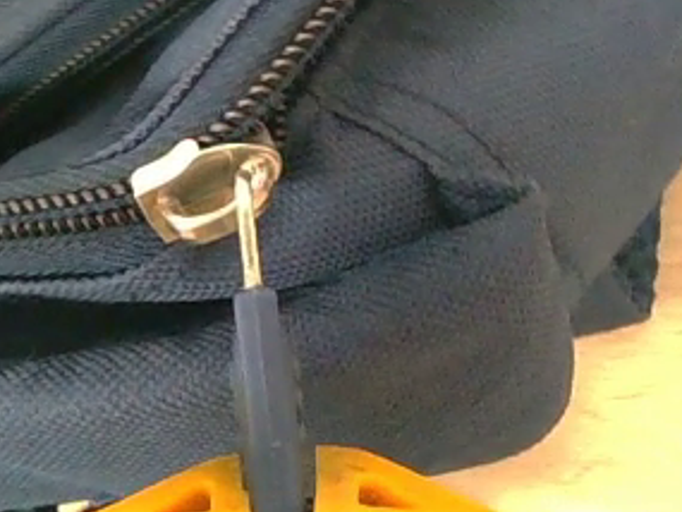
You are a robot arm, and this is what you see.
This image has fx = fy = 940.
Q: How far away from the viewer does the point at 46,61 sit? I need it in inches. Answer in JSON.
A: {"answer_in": 5.9}
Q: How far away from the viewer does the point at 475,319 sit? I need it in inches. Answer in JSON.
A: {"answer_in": 4.4}
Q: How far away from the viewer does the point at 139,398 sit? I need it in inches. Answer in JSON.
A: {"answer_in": 4.1}
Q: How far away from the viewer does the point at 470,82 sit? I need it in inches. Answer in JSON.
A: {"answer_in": 4.5}
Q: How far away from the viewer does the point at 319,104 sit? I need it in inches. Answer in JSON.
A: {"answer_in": 4.2}
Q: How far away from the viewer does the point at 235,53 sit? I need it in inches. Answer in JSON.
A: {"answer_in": 3.7}
